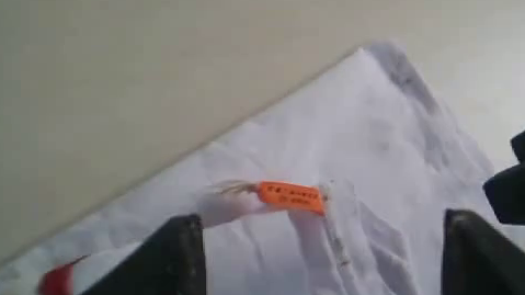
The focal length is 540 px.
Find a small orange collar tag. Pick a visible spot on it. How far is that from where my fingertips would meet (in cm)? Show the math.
Where the fingertips would meet: at (324, 252), depth ~ 12.0 cm
Small orange collar tag: at (283, 195), depth ~ 33.7 cm
Ahead = object depth - fingertip depth = 33.7 - 12.0 = 21.7 cm
Right of the fingertips ~ -2.3 cm
Down from the fingertips ~ 2.3 cm
Straight-line distance = sqrt(ahead**2 + right**2 + down**2) = sqrt(21.7**2 + (-2.3)**2 + 2.3**2) = 21.9 cm
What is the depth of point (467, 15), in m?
0.494
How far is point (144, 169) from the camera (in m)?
0.322
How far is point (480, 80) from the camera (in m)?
0.464
